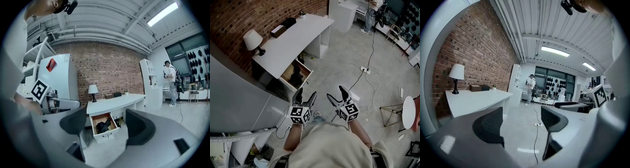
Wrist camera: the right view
viewer distance to the distant person near [531, 87] (metres): 2.54
pixel [540, 126] → the distant person near [531, 87] length (metres): 1.78
foreground pick, pixel [502, 69] vs pixel [521, 59]: pixel [502, 69]
depth of pixel [540, 126] (metres): 1.02
larger camera distance pixel [499, 44] or pixel [545, 77]: pixel [545, 77]
measured depth of pixel [565, 93] (metres): 3.24
pixel [558, 48] camera depth (metres): 1.71
pixel [521, 59] distance from pixel [499, 44] (metres): 2.00
